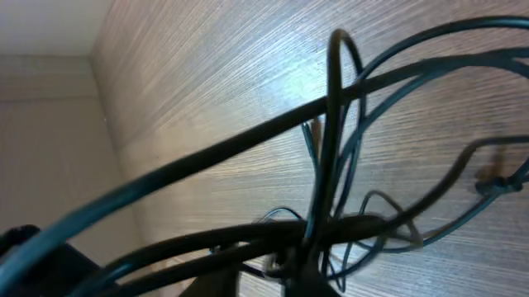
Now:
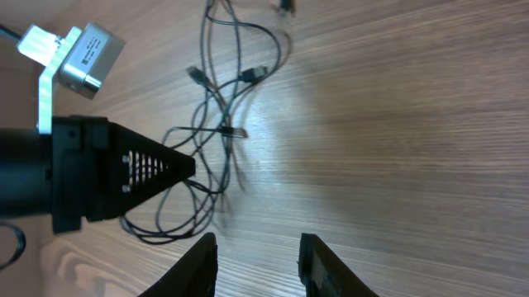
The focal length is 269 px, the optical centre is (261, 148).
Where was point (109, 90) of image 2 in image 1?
[160, 95]
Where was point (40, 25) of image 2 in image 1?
[89, 46]
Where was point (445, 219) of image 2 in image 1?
out of view
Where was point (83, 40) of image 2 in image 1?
moved
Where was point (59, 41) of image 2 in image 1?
moved
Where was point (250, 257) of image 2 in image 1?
[369, 280]
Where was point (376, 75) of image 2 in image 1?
out of view
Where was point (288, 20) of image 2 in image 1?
out of view
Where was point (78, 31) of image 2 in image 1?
moved
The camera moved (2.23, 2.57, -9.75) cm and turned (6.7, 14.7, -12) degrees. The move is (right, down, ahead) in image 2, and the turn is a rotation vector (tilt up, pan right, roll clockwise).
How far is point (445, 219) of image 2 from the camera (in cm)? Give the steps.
Match in image 1: out of view, so can't triangulate
Depth by eye ≈ 23.8 cm
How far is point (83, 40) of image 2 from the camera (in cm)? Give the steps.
Match in image 1: it moved, so can't triangulate
Depth by eye ≈ 16.8 cm
